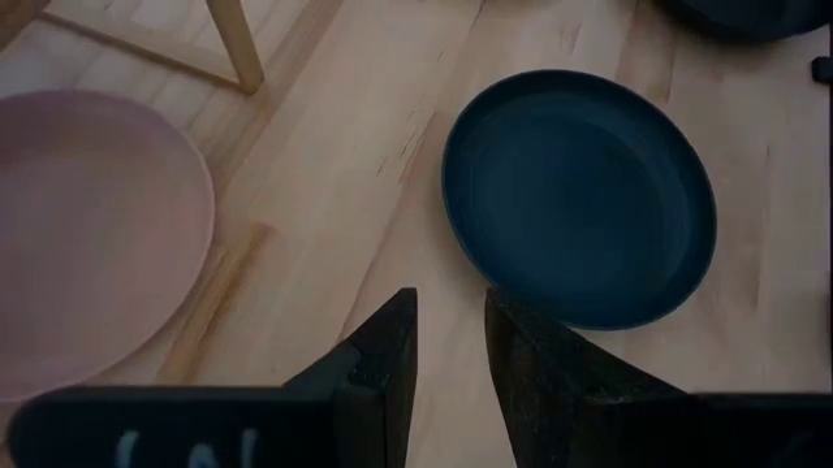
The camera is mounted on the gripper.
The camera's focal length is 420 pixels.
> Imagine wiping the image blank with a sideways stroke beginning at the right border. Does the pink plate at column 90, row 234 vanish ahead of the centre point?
No
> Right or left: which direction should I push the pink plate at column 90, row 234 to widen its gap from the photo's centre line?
Left
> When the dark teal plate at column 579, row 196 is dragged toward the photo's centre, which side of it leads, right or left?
Left
